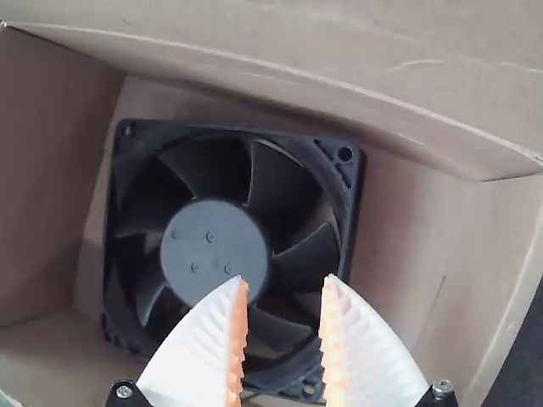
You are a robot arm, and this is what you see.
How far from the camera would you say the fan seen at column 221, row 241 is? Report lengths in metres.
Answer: Depth: 0.16 metres.
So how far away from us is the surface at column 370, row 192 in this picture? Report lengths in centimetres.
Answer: It's about 18 centimetres away.
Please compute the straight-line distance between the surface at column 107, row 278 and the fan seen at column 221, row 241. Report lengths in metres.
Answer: 0.05 metres or so.
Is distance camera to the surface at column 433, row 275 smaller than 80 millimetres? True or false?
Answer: False.
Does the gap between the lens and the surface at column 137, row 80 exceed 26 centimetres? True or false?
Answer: False.
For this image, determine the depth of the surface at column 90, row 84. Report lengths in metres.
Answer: Its depth is about 0.18 metres.
